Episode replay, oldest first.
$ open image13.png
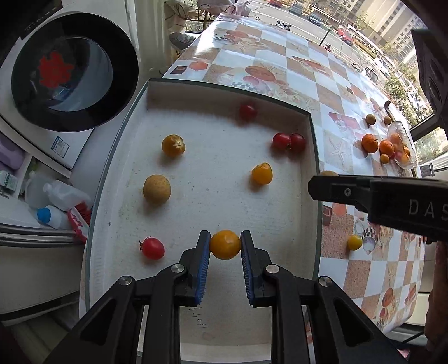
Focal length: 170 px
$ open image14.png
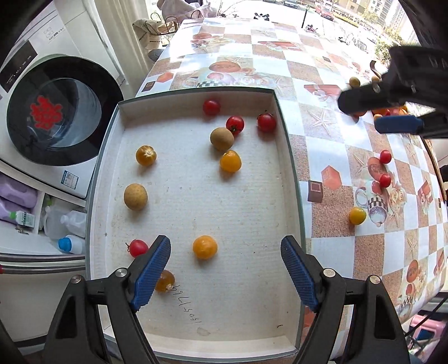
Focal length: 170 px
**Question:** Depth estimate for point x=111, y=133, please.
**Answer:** about 17.4 cm

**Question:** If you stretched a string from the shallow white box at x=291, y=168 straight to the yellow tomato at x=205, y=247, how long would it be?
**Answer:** about 10.8 cm

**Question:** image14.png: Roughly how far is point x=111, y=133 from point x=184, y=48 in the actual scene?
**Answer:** about 26.1 cm

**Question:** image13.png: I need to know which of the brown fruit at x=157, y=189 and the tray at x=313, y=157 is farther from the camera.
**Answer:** the tray

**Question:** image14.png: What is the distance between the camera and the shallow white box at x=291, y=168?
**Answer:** about 15.5 cm

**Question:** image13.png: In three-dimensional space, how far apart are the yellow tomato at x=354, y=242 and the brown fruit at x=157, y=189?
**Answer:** about 24.3 cm

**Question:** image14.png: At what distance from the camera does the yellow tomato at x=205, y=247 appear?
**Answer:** about 14.4 cm

